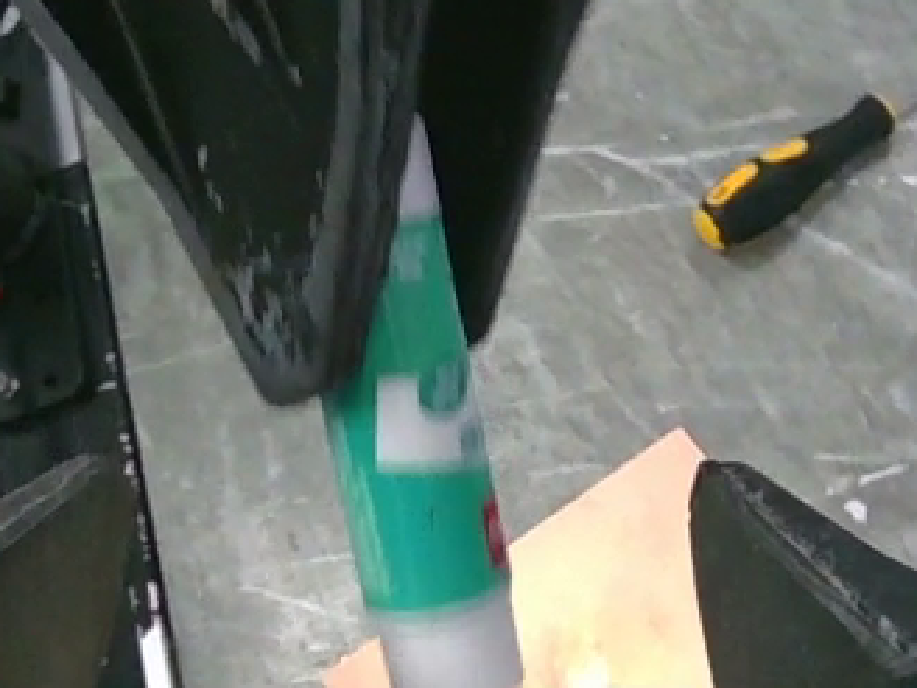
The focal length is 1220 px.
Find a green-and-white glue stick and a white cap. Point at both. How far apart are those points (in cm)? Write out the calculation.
Green-and-white glue stick: at (403, 420), depth: about 14.5 cm
White cap: at (454, 653), depth: about 15.0 cm
Offset across the image: about 3.0 cm
Depth offset = 15.0 - 14.5 = 0.5 cm
Distance = sqrt(offset across the image^2 + depth offset^2) = sqrt(3.0^2 + 0.5^2) = 3.0 cm
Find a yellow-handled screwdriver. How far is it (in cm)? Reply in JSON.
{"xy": [759, 197], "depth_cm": 44.4}
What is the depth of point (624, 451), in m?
0.448
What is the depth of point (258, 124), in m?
0.136
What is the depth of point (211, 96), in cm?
13.9
